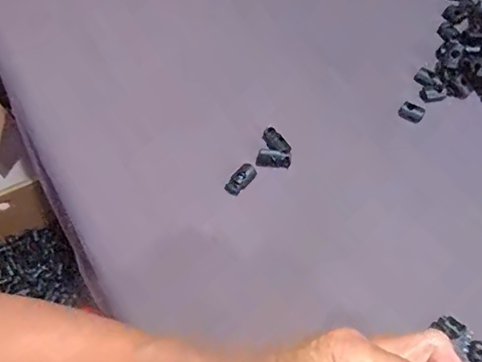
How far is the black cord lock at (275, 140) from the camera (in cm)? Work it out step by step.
Edges: (266, 127), (289, 153)
Actual size: about 3.0 cm
Apparent size = sqrt((289 - 266)^2 + (153 - 127)^2) = 35 px
Focal length: about 460 px
Depth = focal length * actual size / apparent size = 460 * 3.0 / 35 = 39.4 cm
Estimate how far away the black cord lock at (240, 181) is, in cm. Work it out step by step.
Edges: (253, 166), (227, 192)
Actual size: about 3.1 cm
Apparent size = sqrt((253 - 227)^2 + (192 - 166)^2) = 37 px
Depth = focal length * actual size / apparent size = 460 * 3.1 / 37 = 38.5 cm
